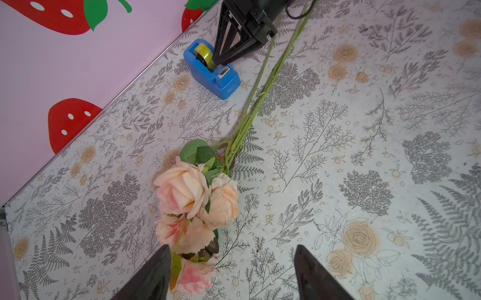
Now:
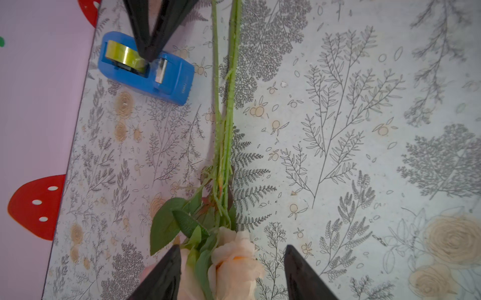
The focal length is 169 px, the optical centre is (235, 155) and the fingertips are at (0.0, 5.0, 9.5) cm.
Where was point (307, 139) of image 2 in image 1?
[294, 149]
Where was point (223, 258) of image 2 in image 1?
[219, 185]
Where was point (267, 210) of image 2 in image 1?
[252, 184]
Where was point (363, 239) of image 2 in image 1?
[307, 222]
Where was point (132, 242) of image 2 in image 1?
[137, 175]
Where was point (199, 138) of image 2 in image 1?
[225, 123]
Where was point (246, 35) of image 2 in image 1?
[279, 80]
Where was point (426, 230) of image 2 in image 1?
[345, 227]
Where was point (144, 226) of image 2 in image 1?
[153, 167]
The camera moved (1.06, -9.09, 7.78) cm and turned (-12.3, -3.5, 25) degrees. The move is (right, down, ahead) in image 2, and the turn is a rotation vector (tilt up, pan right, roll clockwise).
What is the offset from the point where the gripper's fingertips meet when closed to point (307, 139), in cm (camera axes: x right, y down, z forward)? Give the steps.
Same point in image 1: (294, 149)
Lens distortion: small
Without the rotation = (294, 149) rotated by (12.3, 3.5, -25) degrees = (292, 83)
Disparity in y = 83 - 139 = -56 px
Pixels from centre = 83 - 155 = -72 px
Depth = (focal length * move down - pixels from centre * move ahead) / disparity = (169 * (-9.09) - (-72) * 7.78) / (-56) = (-1536.21 - (-560.16)) / (-56) = -976.05 / (-56) = 17.4 cm
Right of the camera ~ 7.6 cm
Down from the camera ~ -1.5 cm
From the fingertips = (right, down, depth) - fingertips = (7.6, -1.5, 17.4) - (0.0, 5.0, 9.5) = (7.6, -6.5, 7.9) cm
Between the fingers? no
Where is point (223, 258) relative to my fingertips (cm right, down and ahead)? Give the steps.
Same point in image 1: (219, 185)
Lens distortion: small
Without the rotation = (219, 185) rotated by (12.3, 3.5, -25) degrees = (235, 151)
Disparity in y = 151 - 258 = -107 px
Pixels from centre = 151 - 155 = -4 px
Depth = (focal length * move down - pixels from centre * move ahead) / disparity = (169 * (-9.09) - (-4) * 7.78) / (-107) = (-1536.21 - (-31.12)) / (-107) = -1505.09 / (-107) = 14.1 cm
Right of the camera ~ -0.9 cm
Down from the camera ~ 8.0 cm
From the fingertips = (right, down, depth) - fingertips = (-0.9, 8.0, 14.1) - (0.0, 5.0, 9.5) = (-0.9, 3.0, 4.6) cm
Between the fingers? no
